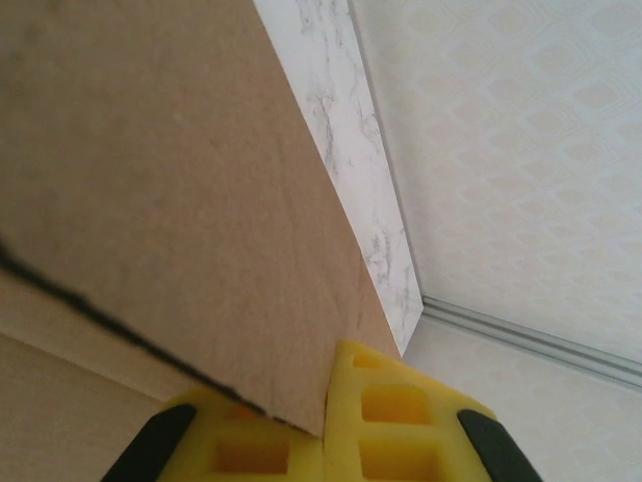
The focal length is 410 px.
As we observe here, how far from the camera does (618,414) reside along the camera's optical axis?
0.62 metres

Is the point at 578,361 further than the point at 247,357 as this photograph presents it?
Yes

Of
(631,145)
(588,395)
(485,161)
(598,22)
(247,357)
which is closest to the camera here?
(247,357)

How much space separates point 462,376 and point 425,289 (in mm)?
170

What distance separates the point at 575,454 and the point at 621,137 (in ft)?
1.67

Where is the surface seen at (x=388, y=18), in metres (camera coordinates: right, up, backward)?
(0.062, 0.202, -0.365)

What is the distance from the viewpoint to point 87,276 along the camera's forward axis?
0.04 metres

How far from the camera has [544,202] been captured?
0.45m

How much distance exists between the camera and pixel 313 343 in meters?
0.08

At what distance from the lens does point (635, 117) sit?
32.4 centimetres

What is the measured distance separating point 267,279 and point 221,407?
0.87 inches

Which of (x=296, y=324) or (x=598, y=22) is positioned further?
(x=598, y=22)

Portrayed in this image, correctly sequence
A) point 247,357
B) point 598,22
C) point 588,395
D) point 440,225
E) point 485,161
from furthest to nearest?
point 588,395
point 440,225
point 485,161
point 598,22
point 247,357

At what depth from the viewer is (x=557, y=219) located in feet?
1.52

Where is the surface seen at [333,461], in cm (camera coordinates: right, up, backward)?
(0.2, -2.8, -5.2)

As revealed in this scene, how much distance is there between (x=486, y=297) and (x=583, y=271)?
0.665ft

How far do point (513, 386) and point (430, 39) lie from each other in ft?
1.95

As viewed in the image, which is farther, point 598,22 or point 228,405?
point 598,22

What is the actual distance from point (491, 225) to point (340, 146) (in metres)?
0.26

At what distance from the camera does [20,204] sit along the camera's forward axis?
1.48 inches

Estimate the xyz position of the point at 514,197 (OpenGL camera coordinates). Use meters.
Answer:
(0.225, 0.051, -0.469)

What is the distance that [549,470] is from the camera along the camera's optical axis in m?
0.61

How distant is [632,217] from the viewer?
40.6 centimetres
